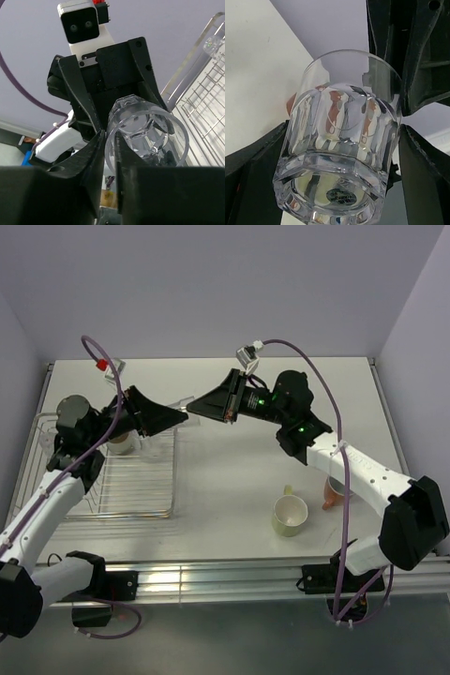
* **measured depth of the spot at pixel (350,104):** 4.7in
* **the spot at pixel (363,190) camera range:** 4.4in
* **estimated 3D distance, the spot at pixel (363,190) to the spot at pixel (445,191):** 1.9in
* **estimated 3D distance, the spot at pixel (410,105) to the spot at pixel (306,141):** 2.5in
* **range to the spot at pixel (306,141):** 4.5in
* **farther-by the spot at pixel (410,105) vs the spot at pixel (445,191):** 3.0in
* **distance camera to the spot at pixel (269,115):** 22.9in
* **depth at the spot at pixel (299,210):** 4.7in
